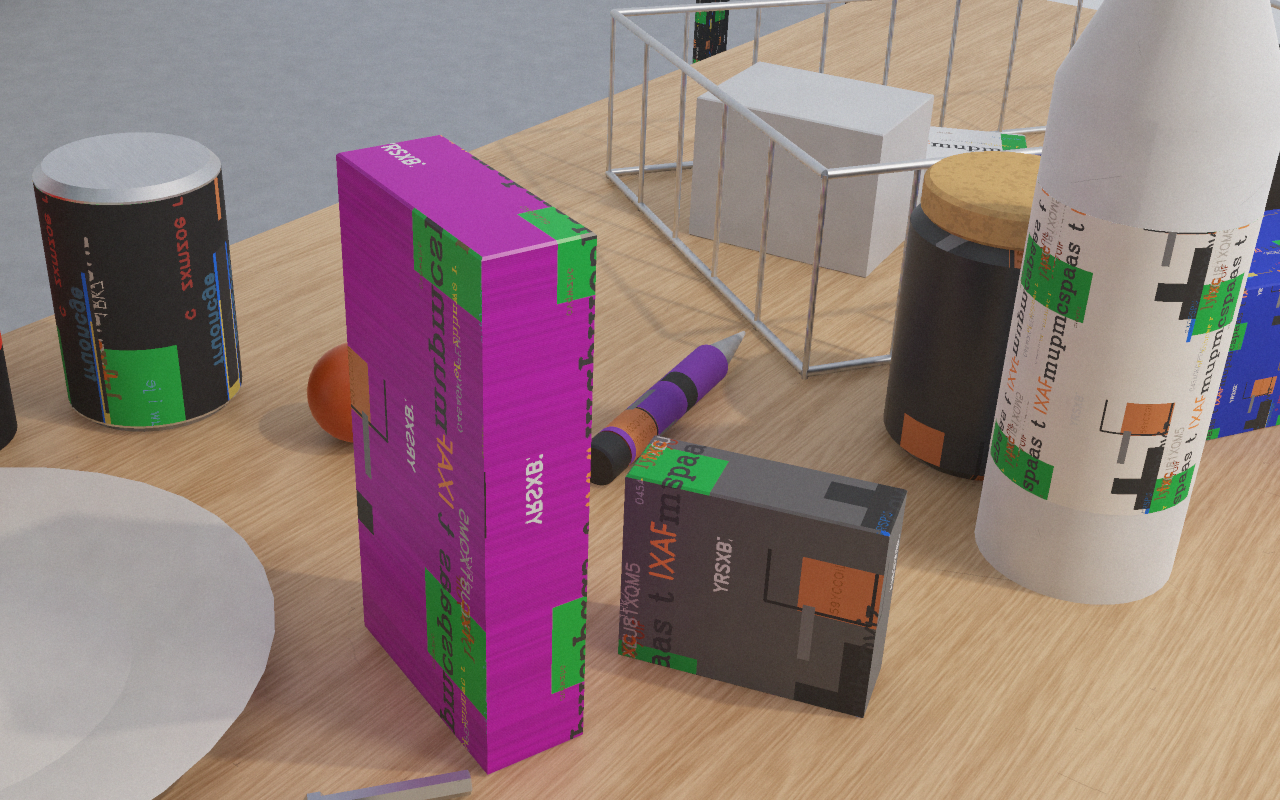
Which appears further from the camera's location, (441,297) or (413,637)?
(413,637)

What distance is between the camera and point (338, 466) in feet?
2.07

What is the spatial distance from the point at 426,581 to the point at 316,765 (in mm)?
67

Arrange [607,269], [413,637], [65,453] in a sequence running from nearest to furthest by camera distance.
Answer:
[413,637] < [65,453] < [607,269]

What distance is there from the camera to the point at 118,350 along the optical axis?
62.6cm

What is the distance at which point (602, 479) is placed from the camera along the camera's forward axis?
0.62m

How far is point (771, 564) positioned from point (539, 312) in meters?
0.13

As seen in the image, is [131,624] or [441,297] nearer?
[441,297]

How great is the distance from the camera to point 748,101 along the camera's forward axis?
81.6cm

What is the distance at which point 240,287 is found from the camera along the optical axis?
777 mm

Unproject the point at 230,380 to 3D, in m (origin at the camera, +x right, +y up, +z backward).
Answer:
(-0.178, 0.008, -0.664)

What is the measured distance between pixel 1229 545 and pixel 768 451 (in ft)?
0.62

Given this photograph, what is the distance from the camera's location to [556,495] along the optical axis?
44.1cm

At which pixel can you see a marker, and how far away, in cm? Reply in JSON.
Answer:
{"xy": [659, 408], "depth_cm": 65.1}

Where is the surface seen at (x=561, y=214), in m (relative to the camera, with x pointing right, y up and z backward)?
(-0.022, 0.051, -0.418)

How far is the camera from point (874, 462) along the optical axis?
2.137 ft

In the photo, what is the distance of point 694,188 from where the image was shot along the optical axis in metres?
0.84

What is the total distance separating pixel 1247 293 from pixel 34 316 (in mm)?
2538
